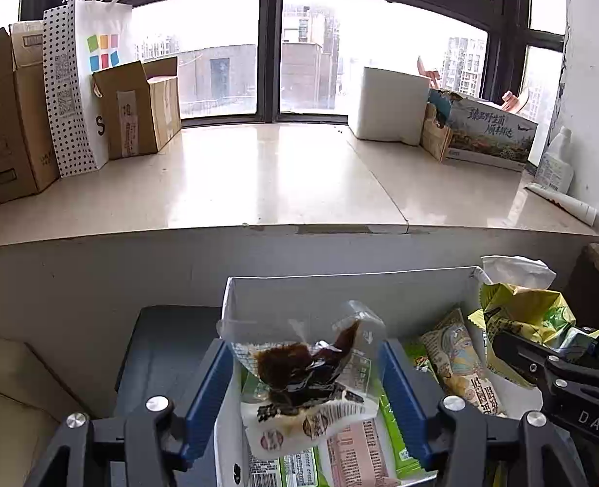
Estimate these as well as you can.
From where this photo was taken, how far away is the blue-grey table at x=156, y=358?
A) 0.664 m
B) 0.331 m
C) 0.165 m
B
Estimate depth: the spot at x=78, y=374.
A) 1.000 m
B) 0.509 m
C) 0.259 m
B
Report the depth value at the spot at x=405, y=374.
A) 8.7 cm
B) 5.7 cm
A
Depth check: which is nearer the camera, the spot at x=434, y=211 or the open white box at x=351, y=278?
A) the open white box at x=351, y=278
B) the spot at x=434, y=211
A
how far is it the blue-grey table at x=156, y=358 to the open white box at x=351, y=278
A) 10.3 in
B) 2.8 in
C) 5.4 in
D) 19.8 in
A
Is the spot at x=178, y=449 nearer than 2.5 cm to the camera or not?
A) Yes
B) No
B
